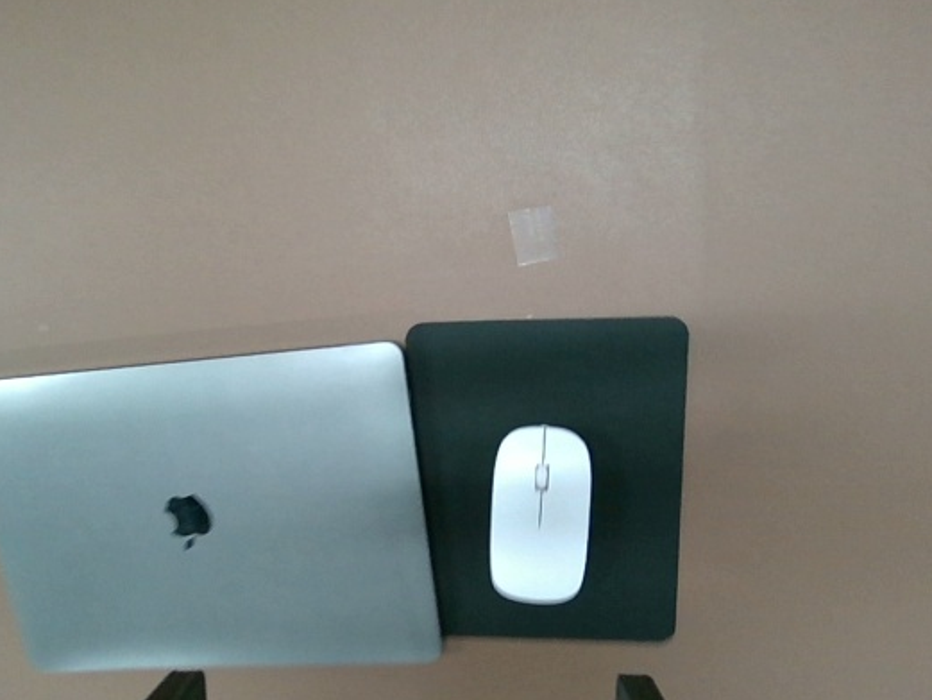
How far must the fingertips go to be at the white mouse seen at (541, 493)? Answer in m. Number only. 0.250
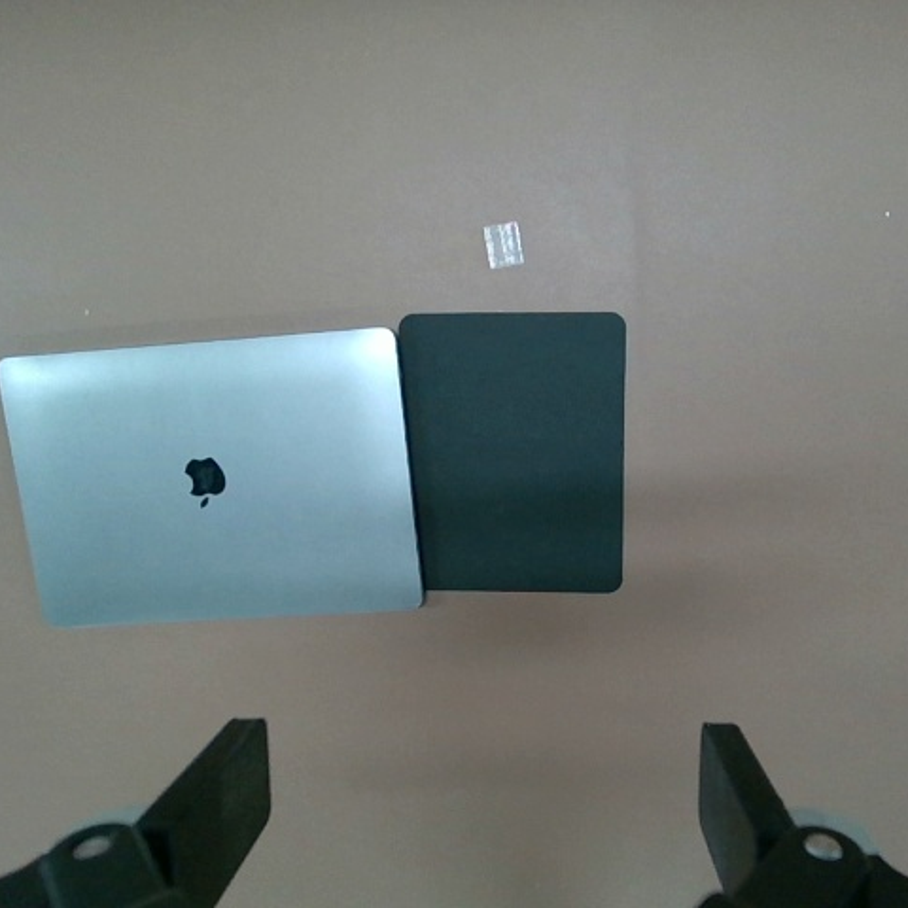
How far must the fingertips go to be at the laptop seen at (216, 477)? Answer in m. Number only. 0.437
